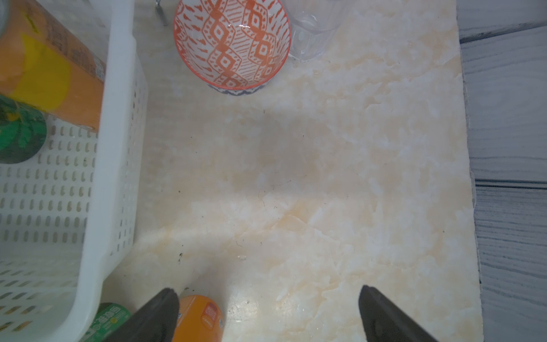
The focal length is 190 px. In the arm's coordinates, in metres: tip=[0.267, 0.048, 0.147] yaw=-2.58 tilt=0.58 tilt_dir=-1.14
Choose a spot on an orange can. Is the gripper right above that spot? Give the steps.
Orange can: at (200, 321)
Spot straight below the gripper: (260, 238)
Offset right in the image: about -0.057 m
Offset up in the image: about -0.062 m
Image right, in the arm's axes = (cos(yaw), sin(yaw)) = (cos(-2.58), sin(-2.58)) = (-0.846, -0.533)
Image up, in the arm's axes = (-sin(yaw), cos(yaw)) = (0.533, -0.846)
Move = offset right * image right + offset up * image up = -0.057 * (-0.846, -0.533) + (-0.062) * (0.533, -0.846) = (0.015, 0.083) m
Target = tip + move = (0.267, 0.048) + (0.015, 0.083) = (0.282, 0.131) m
Distance to move = sqrt(0.015^2 + 0.083^2) = 0.084 m
Lined up (within 0.02 m)? 0.084 >= 0.02, so no
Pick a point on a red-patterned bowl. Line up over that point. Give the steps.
Red-patterned bowl: at (232, 36)
Spot straight below the gripper: (260, 238)
Offset right in the image: about -0.038 m
Offset up in the image: about 0.226 m
Image right, in the arm's axes = (cos(yaw), sin(yaw)) = (cos(-2.58), sin(-2.58)) = (-0.846, -0.533)
Image up, in the arm's axes = (-sin(yaw), cos(yaw)) = (0.533, -0.846)
Move = offset right * image right + offset up * image up = -0.038 * (-0.846, -0.533) + 0.226 * (0.533, -0.846) = (0.153, -0.171) m
Target = tip + move = (0.267, 0.048) + (0.153, -0.171) = (0.420, -0.123) m
Distance to move = sqrt(0.153^2 + (-0.171)^2) = 0.229 m
Lined up before the move (within 0.02 m)? 0.229 >= 0.02, so no
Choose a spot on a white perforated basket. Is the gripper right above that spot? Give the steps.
White perforated basket: at (69, 193)
Spot straight below the gripper: (260, 238)
Offset right in the image: about -0.212 m
Offset up in the image: about 0.047 m
Image right, in the arm's axes = (cos(yaw), sin(yaw)) = (cos(-2.58), sin(-2.58)) = (-0.846, -0.533)
Image up, in the arm's axes = (-sin(yaw), cos(yaw)) = (0.533, -0.846)
Move = offset right * image right + offset up * image up = -0.212 * (-0.846, -0.533) + 0.047 * (0.533, -0.846) = (0.204, 0.073) m
Target = tip + move = (0.267, 0.048) + (0.204, 0.073) = (0.471, 0.121) m
Distance to move = sqrt(0.204^2 + 0.073^2) = 0.217 m
Lined up (within 0.02 m)? 0.217 >= 0.02, so no
